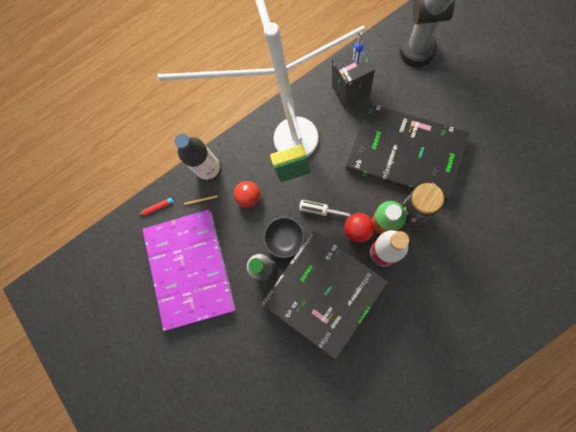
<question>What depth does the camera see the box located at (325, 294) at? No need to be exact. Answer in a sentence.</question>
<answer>The box located at (325, 294) is at a depth of 87 cm.</answer>
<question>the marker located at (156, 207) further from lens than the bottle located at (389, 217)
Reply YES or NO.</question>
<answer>YES</answer>
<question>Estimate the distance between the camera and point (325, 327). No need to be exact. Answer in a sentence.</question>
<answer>The depth at point (325, 327) is 85 cm.</answer>
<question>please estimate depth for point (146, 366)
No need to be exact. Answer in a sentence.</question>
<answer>The distance from the camera to point (146, 366) is 95 cm.</answer>
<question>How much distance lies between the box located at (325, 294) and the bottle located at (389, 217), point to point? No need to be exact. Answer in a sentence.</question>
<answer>Between the box located at (325, 294) and the bottle located at (389, 217), the distance is 20 cm.</answer>
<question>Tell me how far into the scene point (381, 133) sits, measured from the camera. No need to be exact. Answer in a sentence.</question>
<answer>The estimated depth of point (381, 133) from the camera is 96 cm.</answer>
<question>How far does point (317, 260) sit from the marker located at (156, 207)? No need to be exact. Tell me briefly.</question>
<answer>Straight-line distance, the marker located at (156, 207) to point (317, 260): 41 cm.</answer>
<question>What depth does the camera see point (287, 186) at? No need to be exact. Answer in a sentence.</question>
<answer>Measured from the camera, point (287, 186) is 100 cm away.</answer>
